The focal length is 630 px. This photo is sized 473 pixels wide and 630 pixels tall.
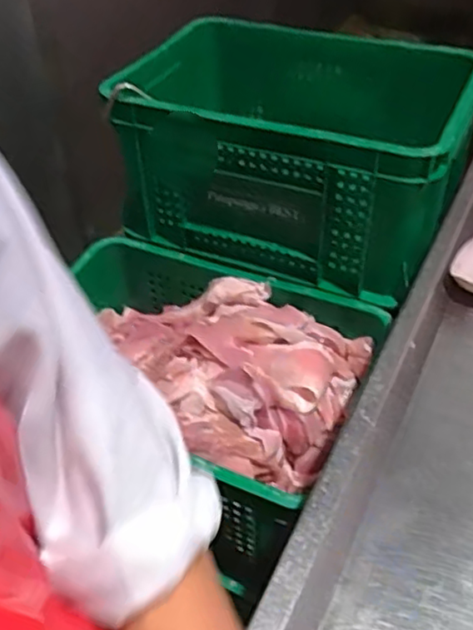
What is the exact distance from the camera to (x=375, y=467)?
0.654m

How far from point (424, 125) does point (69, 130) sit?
0.665 metres

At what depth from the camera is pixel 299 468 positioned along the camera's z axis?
0.916 m

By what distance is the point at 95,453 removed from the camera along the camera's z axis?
1.106 feet

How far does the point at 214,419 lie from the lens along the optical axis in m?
0.880

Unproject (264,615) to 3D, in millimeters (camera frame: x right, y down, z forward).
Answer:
(23, 248, 521)

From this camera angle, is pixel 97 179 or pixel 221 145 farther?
pixel 97 179

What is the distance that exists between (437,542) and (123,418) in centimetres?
39.6

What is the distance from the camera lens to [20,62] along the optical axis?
1.140 metres

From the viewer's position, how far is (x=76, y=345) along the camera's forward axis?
1.088 feet

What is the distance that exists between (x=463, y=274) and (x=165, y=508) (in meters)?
0.629

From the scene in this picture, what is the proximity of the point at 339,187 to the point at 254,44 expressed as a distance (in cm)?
42.9

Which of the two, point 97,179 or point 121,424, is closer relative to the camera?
point 121,424

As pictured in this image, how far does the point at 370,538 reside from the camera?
0.597 m

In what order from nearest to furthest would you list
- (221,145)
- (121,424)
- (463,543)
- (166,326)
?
1. (121,424)
2. (463,543)
3. (221,145)
4. (166,326)

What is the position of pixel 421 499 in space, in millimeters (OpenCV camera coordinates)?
(186, 186, 639)

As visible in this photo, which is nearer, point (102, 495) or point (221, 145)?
point (102, 495)

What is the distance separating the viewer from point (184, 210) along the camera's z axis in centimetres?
103.8

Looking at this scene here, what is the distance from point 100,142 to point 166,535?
0.990m

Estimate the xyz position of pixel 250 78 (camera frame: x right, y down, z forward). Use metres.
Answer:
(0.025, -0.435, 1.166)

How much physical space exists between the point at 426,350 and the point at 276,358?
217 millimetres

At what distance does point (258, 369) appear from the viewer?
2.962 feet

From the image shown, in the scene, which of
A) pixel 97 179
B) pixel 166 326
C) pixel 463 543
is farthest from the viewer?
pixel 97 179
